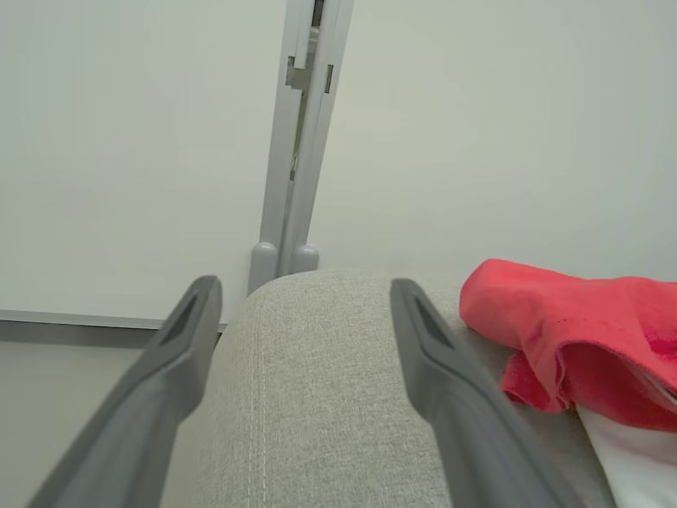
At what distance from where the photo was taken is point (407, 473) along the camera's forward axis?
202 mm

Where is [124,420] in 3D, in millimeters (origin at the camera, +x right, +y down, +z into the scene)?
(-35, 28, 66)

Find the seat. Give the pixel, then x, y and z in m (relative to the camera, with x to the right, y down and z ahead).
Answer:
(299,429), at (-0.021, 0.094, 0.227)

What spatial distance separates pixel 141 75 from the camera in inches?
20.24

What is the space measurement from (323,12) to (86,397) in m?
0.64

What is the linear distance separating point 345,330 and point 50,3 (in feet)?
1.69

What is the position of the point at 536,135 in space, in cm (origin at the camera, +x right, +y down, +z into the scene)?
(28.7, -17.2, 65.4)

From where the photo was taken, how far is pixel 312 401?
0.793ft

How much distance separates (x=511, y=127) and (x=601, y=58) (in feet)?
0.47

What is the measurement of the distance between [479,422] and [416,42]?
582 millimetres

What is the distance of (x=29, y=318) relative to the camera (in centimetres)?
62.7

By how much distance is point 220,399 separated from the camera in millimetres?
282

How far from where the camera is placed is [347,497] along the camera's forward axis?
0.19m

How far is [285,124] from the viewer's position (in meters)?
0.58

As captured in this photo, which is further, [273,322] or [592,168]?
[592,168]

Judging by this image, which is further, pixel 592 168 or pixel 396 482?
pixel 592 168

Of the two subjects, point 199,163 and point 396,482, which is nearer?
point 396,482

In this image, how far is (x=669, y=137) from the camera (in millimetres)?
692
